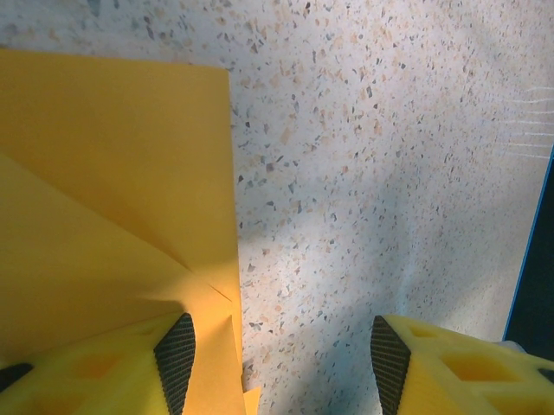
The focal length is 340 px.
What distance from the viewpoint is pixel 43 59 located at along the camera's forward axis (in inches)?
2.38

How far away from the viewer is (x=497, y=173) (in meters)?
0.30

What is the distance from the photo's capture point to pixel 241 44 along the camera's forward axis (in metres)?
0.09

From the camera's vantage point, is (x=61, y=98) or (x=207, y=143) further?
(x=207, y=143)

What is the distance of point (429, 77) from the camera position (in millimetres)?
168

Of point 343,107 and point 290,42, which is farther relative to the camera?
point 343,107

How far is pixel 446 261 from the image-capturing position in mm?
248

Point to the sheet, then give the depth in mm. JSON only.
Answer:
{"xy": [113, 217], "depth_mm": 73}

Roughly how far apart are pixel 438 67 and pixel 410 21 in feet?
0.13

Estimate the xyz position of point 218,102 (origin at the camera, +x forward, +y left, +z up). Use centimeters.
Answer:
(8.8, 1.5, 2.7)

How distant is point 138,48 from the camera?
72 millimetres

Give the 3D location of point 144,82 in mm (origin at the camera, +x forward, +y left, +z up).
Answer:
(73, 29, 27)

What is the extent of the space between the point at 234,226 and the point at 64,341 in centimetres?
4.9

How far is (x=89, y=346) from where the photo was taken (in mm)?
70

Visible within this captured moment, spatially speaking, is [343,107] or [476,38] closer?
[343,107]

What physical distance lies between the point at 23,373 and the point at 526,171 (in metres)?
0.47

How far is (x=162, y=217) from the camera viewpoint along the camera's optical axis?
82 mm
